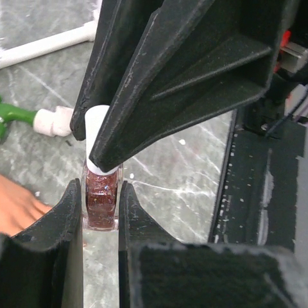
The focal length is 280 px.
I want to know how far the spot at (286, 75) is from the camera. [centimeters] 48 cm
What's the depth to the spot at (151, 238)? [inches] 3 in
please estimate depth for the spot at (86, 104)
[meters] 0.12 m
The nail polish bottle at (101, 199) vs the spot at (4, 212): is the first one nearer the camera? Yes
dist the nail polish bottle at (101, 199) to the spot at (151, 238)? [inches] 2 in
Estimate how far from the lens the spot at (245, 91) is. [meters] 0.12 m
